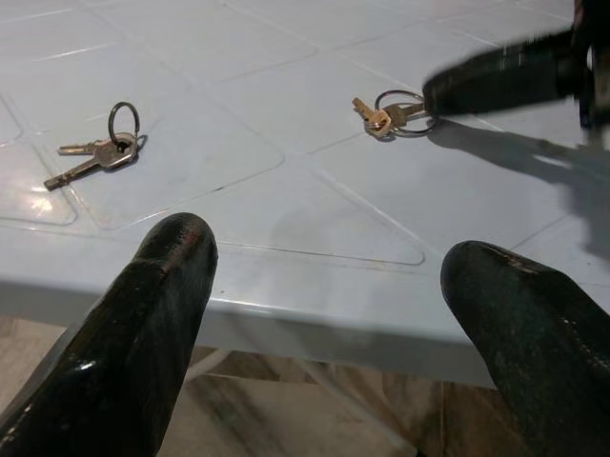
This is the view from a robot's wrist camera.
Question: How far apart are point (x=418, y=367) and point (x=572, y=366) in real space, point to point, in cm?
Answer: 11.0 centimeters

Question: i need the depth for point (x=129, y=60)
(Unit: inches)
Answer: 12.3 inches

